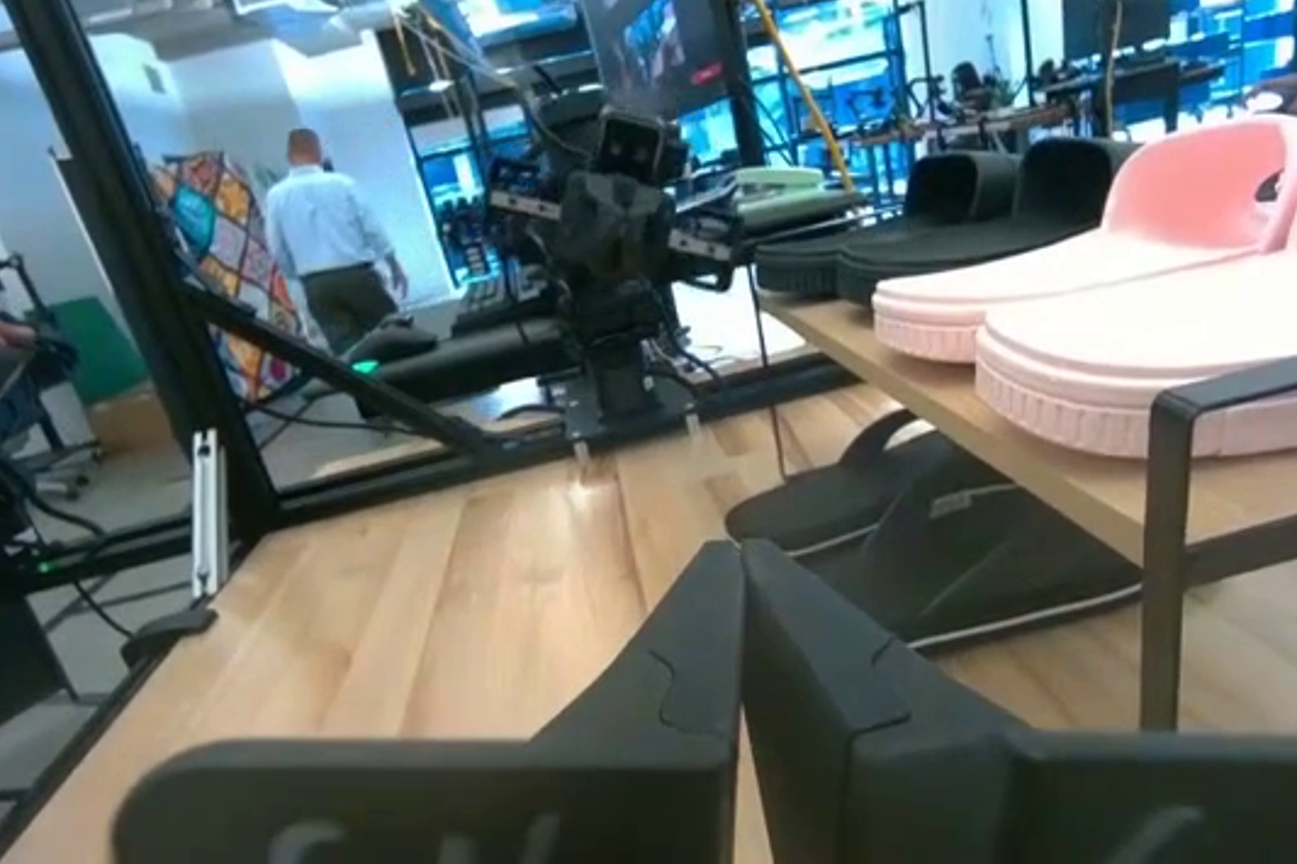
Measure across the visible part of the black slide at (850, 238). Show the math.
Physical size ≈ 15.9 cm
Edges: (760, 281), (1016, 161)
Apparent size = √((1016 − 760)² + (281 − 161)²) = 283 px
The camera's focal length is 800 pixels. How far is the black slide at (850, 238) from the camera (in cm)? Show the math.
Depth = focal length × physical size ÷ apparent size = 800 × 15.9 ÷ 283 = 44.9 cm
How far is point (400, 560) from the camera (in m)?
0.61
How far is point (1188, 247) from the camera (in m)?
0.32
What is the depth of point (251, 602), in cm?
60.2
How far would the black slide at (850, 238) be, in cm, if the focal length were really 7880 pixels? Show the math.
Depth = focal length × physical size ÷ apparent size = 7880 × 15.9 ÷ 283 = 442.7 cm
